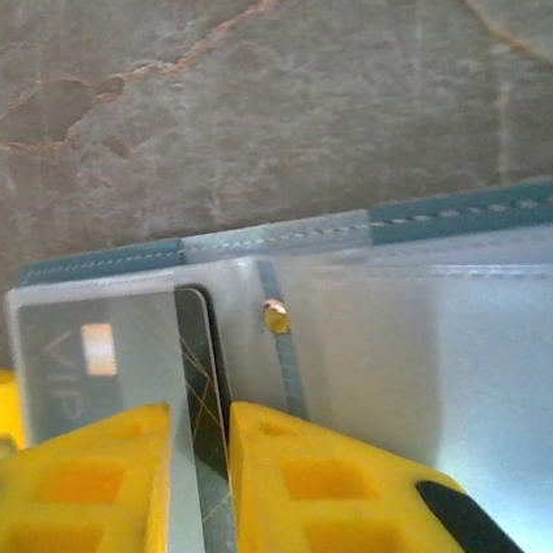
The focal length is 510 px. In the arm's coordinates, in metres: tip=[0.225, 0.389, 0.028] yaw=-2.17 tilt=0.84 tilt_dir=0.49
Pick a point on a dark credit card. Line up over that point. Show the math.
Dark credit card: at (209, 383)
Spot straight below the gripper: (215, 421)
Offset right in the picture ≈ -0.002 m
Offset up in the picture ≈ 0.007 m
Picture right, in the arm's axes = (cos(yaw), sin(yaw)) = (cos(-2.17), sin(-2.17)) = (-0.564, -0.826)
Picture up, in the arm's axes = (-sin(yaw), cos(yaw)) = (0.826, -0.564)
Move = offset right * picture right + offset up * picture up = -0.002 * (-0.564, -0.826) + 0.007 * (0.826, -0.564) = (0.007, -0.002) m
New position = tip + move = (0.225, 0.389) + (0.007, -0.002) = (0.232, 0.387) m
Distance to move = sqrt(0.007^2 + (-0.002)^2) = 0.007 m
Lined up to begin with (within 0.02 m)? 0.007 < 0.02, so yes
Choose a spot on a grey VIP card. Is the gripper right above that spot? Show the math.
Grey VIP card: at (92, 364)
Spot straight below the gripper: (215, 421)
Offset right in the picture ≈ -0.033 m
Offset up in the picture ≈ 0.004 m
Picture right, in the arm's axes = (cos(yaw), sin(yaw)) = (cos(-2.17), sin(-2.17)) = (-0.564, -0.826)
Picture up, in the arm's axes = (-sin(yaw), cos(yaw)) = (0.826, -0.564)
Move = offset right * picture right + offset up * picture up = -0.033 * (-0.564, -0.826) + 0.004 * (0.826, -0.564) = (0.022, 0.025) m
New position = tip + move = (0.225, 0.389) + (0.022, 0.025) = (0.247, 0.414) m
Distance to move = sqrt(0.022^2 + 0.025^2) = 0.033 m
Lined up (within 0.02 m)? 0.033 >= 0.02, so no
